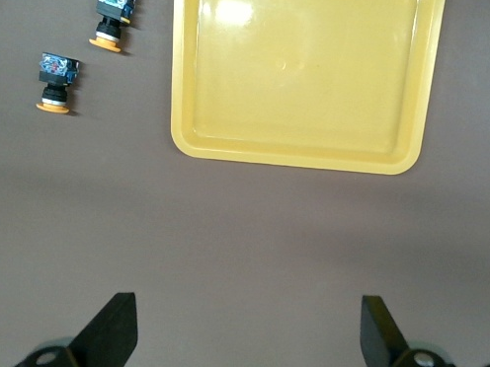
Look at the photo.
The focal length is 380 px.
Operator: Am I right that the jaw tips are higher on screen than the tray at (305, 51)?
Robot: no
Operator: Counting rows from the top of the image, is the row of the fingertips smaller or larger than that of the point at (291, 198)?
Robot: larger
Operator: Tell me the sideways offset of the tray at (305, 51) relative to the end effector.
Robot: 0.051 meters right
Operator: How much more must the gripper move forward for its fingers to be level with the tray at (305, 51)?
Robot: 0.367 meters
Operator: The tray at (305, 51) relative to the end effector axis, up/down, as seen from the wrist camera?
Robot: 0.169 meters up
